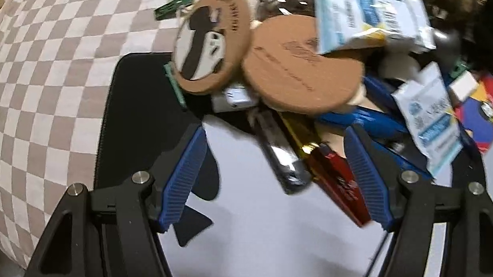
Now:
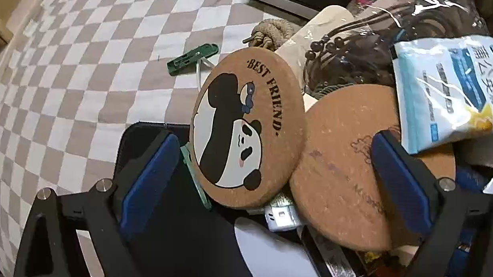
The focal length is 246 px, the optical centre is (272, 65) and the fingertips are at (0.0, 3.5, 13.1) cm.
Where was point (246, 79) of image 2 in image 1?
[216, 6]
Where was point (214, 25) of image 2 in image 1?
out of view
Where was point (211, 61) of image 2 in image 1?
[188, 9]
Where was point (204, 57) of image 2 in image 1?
[183, 5]
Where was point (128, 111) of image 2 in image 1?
[121, 46]
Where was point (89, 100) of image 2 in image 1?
[85, 43]
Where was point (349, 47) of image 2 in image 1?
out of view
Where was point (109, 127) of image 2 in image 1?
[104, 60]
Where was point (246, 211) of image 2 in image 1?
[213, 103]
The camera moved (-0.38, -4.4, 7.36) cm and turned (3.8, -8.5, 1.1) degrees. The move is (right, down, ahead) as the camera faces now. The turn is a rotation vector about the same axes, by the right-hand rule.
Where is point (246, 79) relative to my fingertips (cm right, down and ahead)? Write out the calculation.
Same point in image 1: (216, 6)
Lens distortion: small
Corrected for the turn = (216, 6) rotated by (-3.8, 8.5, -1.1) degrees = (253, 25)
Disparity in y = 25 − 79 = -54 px
Pixels from centre = 25 − 65 = -40 px
Depth = (focal length × move down − pixels from centre × move ahead) ÷ disparity = (246 × (-4.4) − (-40) × 7.36) ÷ (-54) = (-1082.4 − (-294.4)) ÷ (-54) = -788 ÷ (-54) = 14.6 cm
Right of the camera = (x − centre x) × depth ÷ focal length = (246 − 272) × 14.6 ÷ 246 = -1.5 cm
Down from the camera = (y − centre y) × depth ÷ focal length = (79 − 65) × 14.6 ÷ 246 = 0.8 cm
From the fingertips = (right, down, depth) − fingertips = (-1.5, 0.8, 14.6) − (0.0, 3.5, 13.1) = (-1.5, -2.7, 1.5) cm
Between the fingers? no
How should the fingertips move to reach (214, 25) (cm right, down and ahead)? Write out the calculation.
Same point in image 1: out of view, so can't triangulate
Depth by eye ≈ 26.0 cm
Right of the camera ≈ -6.4 cm
Down from the camera ≈ -4.4 cm
From the fingertips = (right, down, depth) − fingertips = (-6.4, -4.4, 26.0) − (0.0, 3.5, 13.1) = (-6.4, -7.9, 12.9) cm
Between the fingers? no
